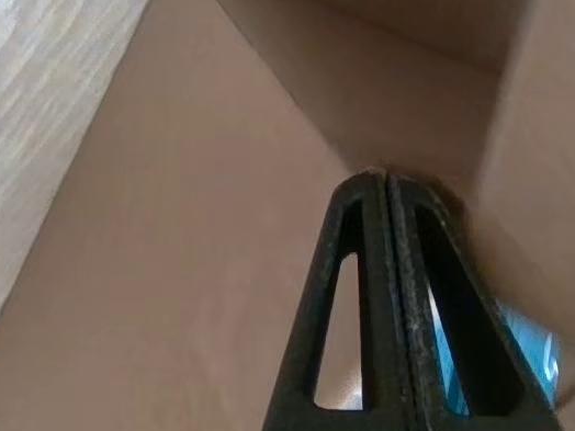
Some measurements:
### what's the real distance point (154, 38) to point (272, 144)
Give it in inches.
2.1 inches

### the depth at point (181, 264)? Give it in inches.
7.0 inches

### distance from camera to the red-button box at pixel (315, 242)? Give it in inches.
I can't find the red-button box in this picture.

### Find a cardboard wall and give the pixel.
(146, 317)

